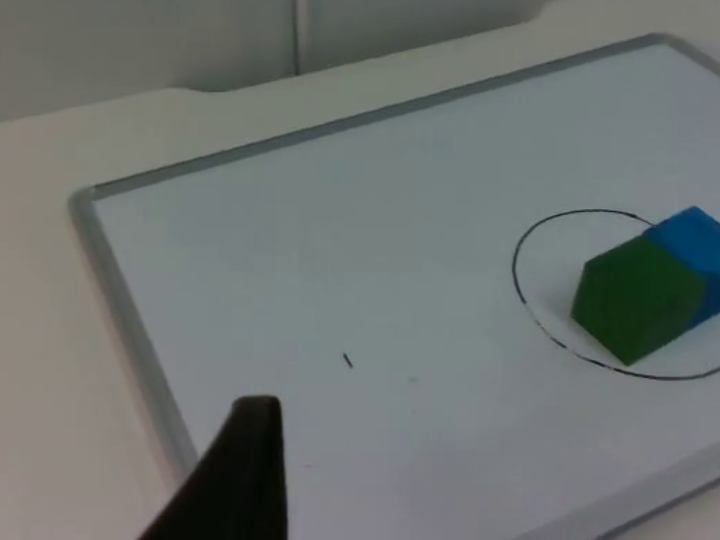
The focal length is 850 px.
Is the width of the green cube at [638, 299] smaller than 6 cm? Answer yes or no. No
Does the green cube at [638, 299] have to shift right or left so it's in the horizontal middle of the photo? left
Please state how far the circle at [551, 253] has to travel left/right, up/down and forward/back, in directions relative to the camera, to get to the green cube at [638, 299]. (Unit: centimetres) 1.9 to the right, 2.2 down and 10.1 back
